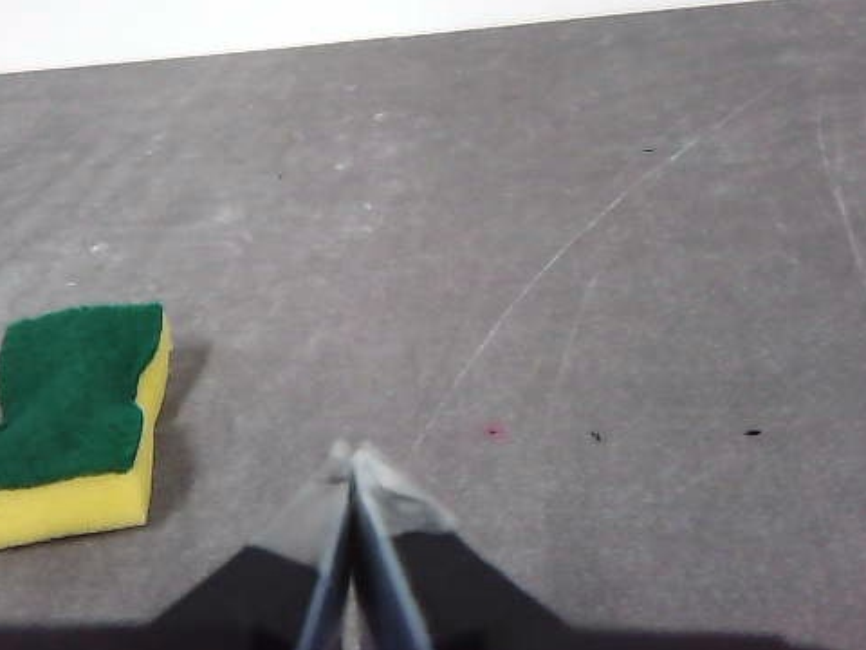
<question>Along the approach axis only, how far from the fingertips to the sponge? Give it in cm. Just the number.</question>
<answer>11.4</answer>
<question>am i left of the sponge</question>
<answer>Nope.</answer>
